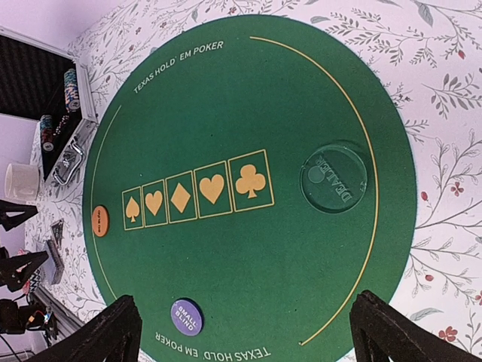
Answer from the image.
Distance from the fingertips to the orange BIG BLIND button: 35 cm.
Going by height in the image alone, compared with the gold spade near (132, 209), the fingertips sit lower.
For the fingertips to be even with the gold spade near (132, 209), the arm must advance 22 cm.
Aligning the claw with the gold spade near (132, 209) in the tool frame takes 15 cm left and 9 cm down.
